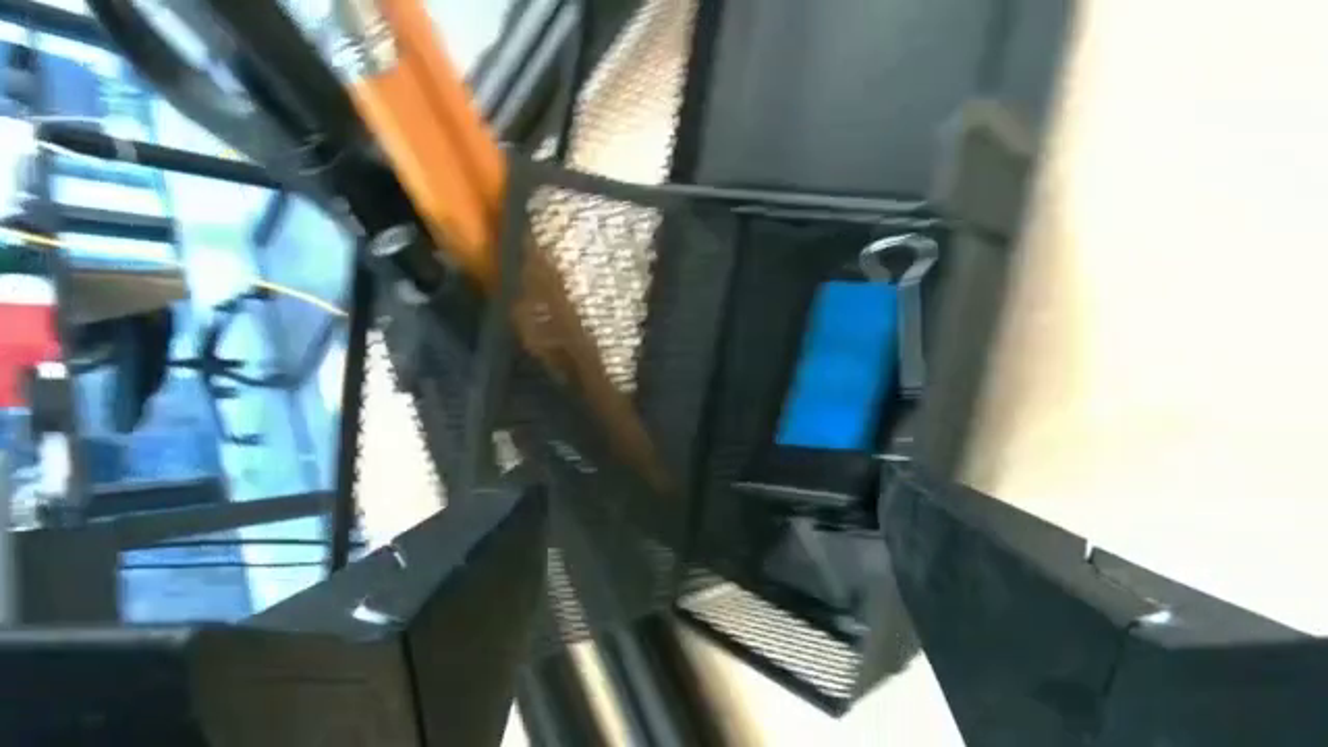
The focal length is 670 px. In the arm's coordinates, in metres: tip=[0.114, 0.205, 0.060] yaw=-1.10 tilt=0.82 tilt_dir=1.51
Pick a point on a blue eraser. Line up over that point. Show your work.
Blue eraser: pixel (843, 364)
Where the gripper would land: (871, 472)
Offset right in the image ≈ -0.010 m
Offset up in the image ≈ 0.024 m
Image right, in the arm's axes = (cos(yaw), sin(yaw)) = (cos(-1.10), sin(-1.10)) = (0.454, -0.891)
Image up, in the arm's axes = (-sin(yaw), cos(yaw)) = (0.891, 0.454)
Move = offset right × image right + offset up × image up = -0.010 × (0.454, -0.891) + 0.024 × (0.891, 0.454) = (0.017, 0.020) m
Goal = tip + move = (0.114, 0.205) + (0.017, 0.020) = (0.131, 0.225) m
Distance to move = √(0.017² + 0.020²) = 0.026 m
Lined up before moving (within 0.02 m)? 0.026 ≥ 0.02, so no
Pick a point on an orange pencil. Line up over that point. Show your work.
Orange pencil: pixel (424, 125)
Where the gripper would land: (871, 472)
Offset right in the image ≈ -0.020 m
Offset up in the image ≈ 0.054 m
Image right, in the arm's axes = (cos(yaw), sin(yaw)) = (cos(-1.10), sin(-1.10)) = (0.454, -0.891)
Image up, in the arm's axes = (-sin(yaw), cos(yaw)) = (0.891, 0.454)
Move = offset right × image right + offset up × image up = -0.020 × (0.454, -0.891) + 0.054 × (0.891, 0.454) = (0.039, 0.042) m
Goal = tip + move = (0.114, 0.205) + (0.039, 0.042) = (0.153, 0.247) m
Distance to move = √(0.039² + 0.042²) = 0.057 m
Lined up before moving (within 0.02 m)? 0.057 ≥ 0.02, so no
